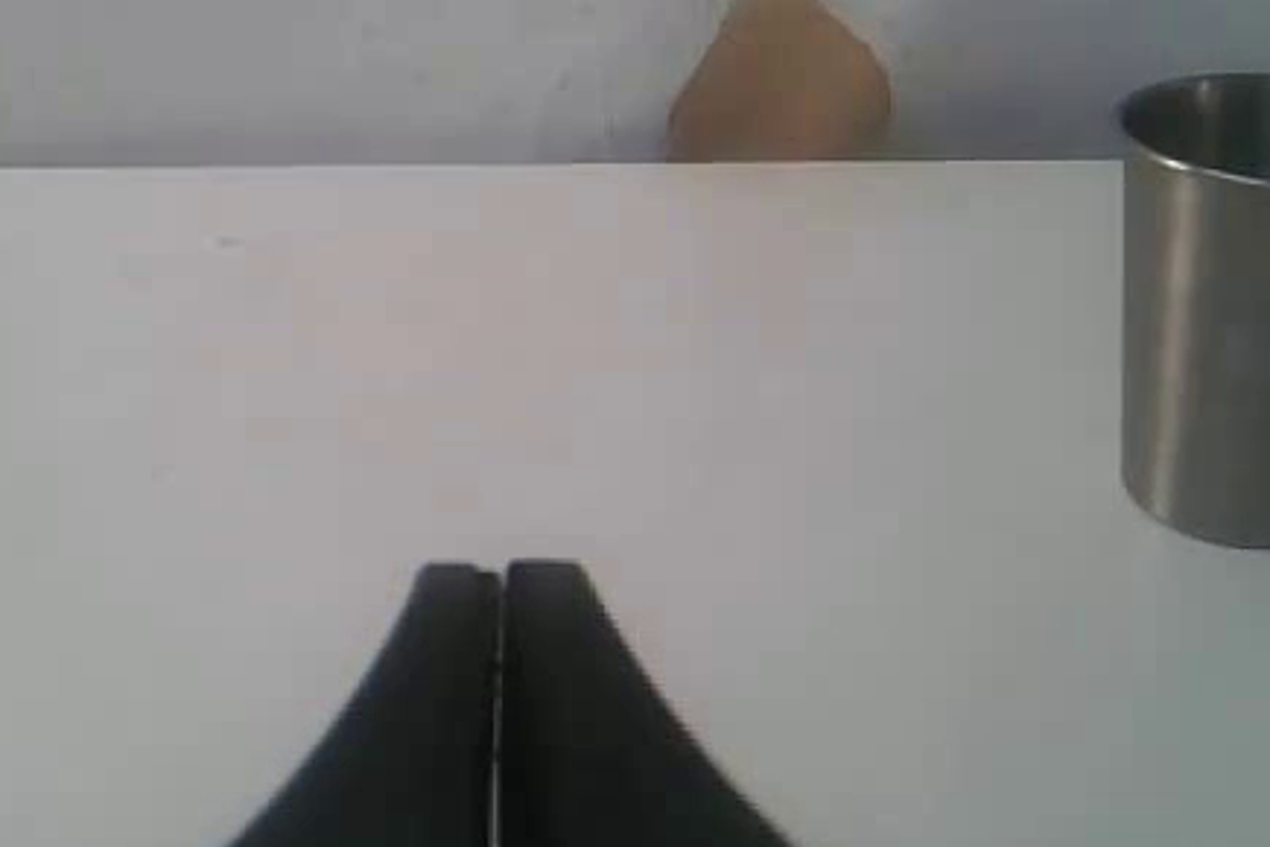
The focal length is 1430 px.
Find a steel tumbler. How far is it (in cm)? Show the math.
Position in the image: (1262, 308)
Opposite edges: (1264, 74), (1264, 547)
Span in the image = 547 − 74 = 473 px
Actual span ≈ 14.0 cm
Distance from the camera = focal length × actual span / span in the image = 1430 × 14.0 / 473 = 42.3 cm
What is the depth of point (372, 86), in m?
0.757
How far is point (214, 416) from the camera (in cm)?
52.3
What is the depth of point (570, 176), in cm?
72.4
